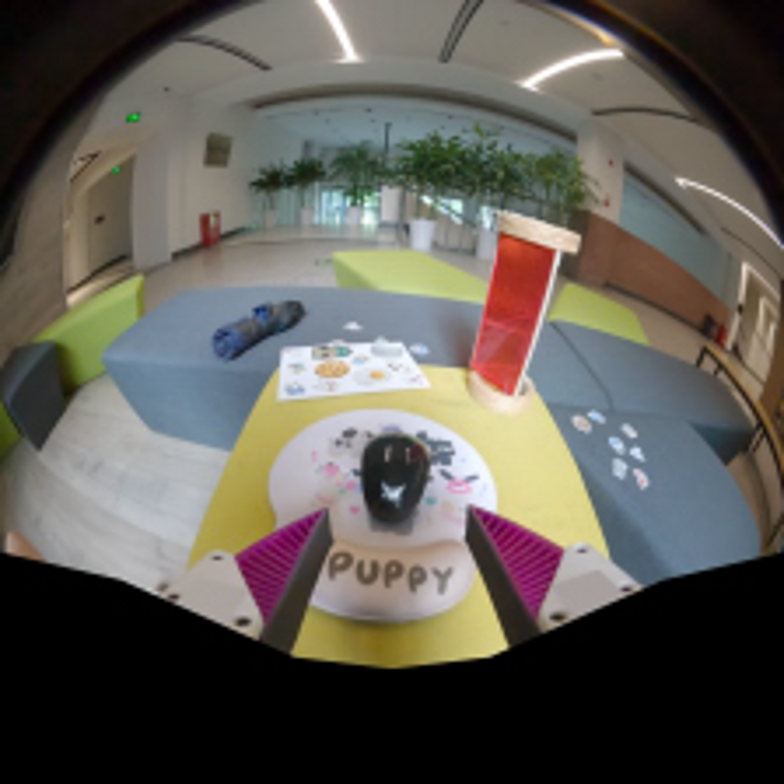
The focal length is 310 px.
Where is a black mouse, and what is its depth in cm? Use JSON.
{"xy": [397, 467], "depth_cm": 25.4}
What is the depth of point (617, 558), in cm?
33.3
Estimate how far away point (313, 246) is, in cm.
370.8
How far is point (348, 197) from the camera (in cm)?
505.5
